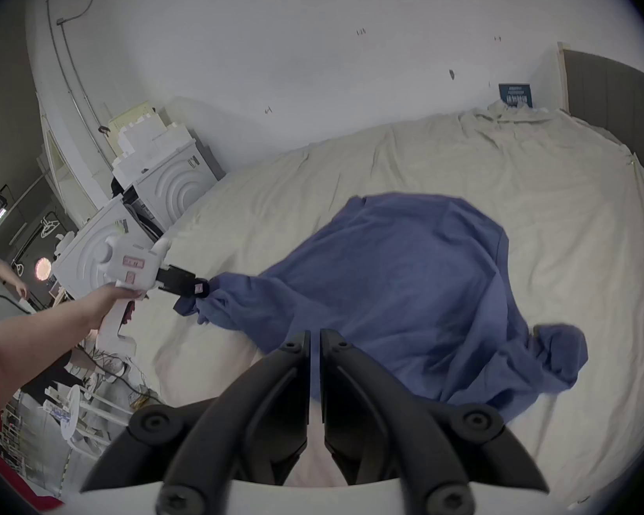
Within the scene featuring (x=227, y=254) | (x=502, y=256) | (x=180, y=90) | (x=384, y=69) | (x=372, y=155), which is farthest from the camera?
(x=180, y=90)

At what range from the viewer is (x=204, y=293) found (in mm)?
405

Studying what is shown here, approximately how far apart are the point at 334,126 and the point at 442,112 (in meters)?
0.55

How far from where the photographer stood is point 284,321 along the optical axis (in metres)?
0.33

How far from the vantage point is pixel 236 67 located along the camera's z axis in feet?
2.89

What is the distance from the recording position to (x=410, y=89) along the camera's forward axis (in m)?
0.76

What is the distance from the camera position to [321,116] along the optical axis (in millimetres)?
1009

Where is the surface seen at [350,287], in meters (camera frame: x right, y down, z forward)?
(0.043, 0.046, 0.333)

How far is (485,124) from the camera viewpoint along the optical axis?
0.54 metres

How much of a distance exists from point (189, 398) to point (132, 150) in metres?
1.39

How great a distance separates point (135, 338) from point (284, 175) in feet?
2.53

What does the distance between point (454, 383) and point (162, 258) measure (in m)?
0.46

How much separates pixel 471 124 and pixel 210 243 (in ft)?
3.24

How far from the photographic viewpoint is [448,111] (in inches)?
30.32

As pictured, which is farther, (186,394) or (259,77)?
(259,77)

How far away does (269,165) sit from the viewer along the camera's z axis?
1.03 m

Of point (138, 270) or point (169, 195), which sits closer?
point (138, 270)

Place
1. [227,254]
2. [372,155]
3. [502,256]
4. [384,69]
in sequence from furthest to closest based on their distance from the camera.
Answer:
[384,69] > [372,155] > [227,254] > [502,256]

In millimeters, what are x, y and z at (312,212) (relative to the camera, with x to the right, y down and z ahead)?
(-22, -108, 526)

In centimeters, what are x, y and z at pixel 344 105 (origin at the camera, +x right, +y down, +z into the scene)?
(12.0, -74.7, 92.4)

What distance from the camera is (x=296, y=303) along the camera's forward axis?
34.5 centimetres

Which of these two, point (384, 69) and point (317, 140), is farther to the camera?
point (317, 140)

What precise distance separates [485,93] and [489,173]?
692 millimetres
